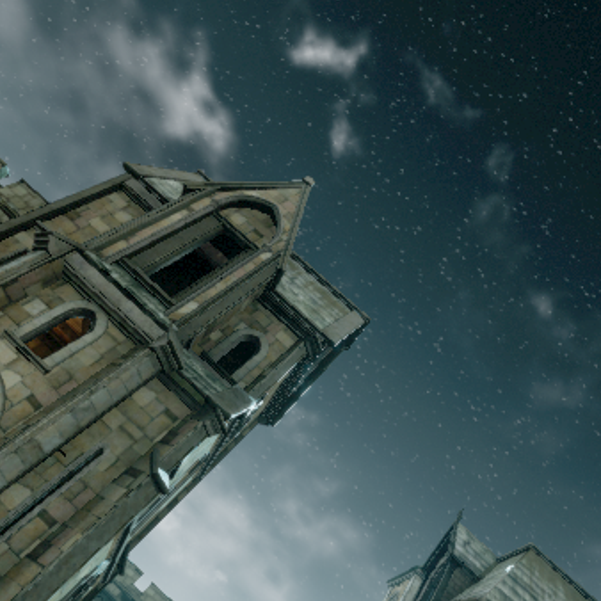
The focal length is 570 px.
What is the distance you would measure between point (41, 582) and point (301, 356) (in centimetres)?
1042

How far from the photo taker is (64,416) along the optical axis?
13412 millimetres

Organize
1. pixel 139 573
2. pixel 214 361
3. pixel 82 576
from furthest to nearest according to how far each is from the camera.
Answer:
pixel 139 573 > pixel 214 361 > pixel 82 576

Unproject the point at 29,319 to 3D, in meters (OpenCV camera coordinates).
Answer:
(-6.72, 0.54, 15.02)

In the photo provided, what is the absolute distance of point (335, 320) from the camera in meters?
22.0

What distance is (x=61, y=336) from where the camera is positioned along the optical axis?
2230cm

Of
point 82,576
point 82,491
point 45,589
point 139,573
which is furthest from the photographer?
point 139,573

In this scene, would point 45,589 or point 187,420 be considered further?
point 187,420

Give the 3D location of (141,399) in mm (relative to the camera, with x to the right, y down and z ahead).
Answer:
(-4065, 2634, 15182)

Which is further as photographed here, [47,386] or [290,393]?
[290,393]

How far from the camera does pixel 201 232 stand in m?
19.6

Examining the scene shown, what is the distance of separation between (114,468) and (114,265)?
19.6ft

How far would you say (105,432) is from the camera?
14.3m

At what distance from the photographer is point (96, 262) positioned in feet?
53.5

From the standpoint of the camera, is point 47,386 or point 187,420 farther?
point 187,420

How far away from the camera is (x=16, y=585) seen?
11.4 m

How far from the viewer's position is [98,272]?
16.2 meters

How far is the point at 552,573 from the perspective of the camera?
86.0ft

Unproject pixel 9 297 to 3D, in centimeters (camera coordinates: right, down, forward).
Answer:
(-719, 0, 1505)

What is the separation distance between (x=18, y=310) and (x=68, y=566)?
649 centimetres

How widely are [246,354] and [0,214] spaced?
10560 mm

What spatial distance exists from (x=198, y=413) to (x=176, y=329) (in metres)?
2.44

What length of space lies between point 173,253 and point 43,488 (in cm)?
813
